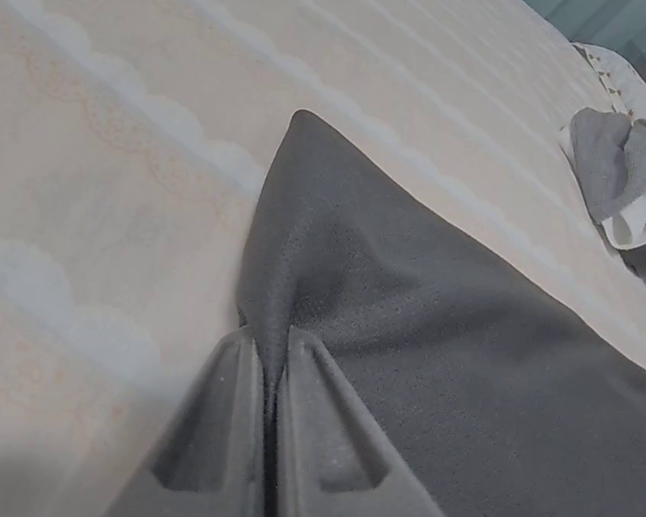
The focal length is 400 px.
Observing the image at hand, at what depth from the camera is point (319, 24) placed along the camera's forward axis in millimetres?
216

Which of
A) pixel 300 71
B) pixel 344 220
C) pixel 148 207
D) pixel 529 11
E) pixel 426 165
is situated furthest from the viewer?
pixel 529 11

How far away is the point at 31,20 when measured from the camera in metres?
0.11

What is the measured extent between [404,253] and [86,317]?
0.352 feet

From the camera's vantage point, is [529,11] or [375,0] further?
[529,11]

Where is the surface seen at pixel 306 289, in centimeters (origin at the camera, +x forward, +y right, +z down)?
(12.3, -0.5, 1.0)

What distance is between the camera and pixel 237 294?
121 mm

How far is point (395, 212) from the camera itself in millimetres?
159

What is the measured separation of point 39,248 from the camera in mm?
92

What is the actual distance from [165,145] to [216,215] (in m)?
0.03

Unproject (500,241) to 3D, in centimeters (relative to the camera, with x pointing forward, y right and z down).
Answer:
(22.7, 10.2, -0.6)

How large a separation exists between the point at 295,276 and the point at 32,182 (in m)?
0.08

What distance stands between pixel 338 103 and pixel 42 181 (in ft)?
0.47

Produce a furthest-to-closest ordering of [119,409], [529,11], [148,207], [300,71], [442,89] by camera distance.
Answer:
[529,11], [442,89], [300,71], [148,207], [119,409]

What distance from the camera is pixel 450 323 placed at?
15.3cm

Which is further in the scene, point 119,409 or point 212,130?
point 212,130

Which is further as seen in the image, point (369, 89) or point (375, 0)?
point (375, 0)

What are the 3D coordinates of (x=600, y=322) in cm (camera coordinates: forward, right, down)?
(26.9, 19.8, 5.7)

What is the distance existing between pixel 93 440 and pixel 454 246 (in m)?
0.14

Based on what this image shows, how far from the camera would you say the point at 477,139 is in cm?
26.9

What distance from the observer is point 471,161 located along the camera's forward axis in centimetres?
24.9

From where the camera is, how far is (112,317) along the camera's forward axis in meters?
0.10

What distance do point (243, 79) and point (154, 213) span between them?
0.264 feet
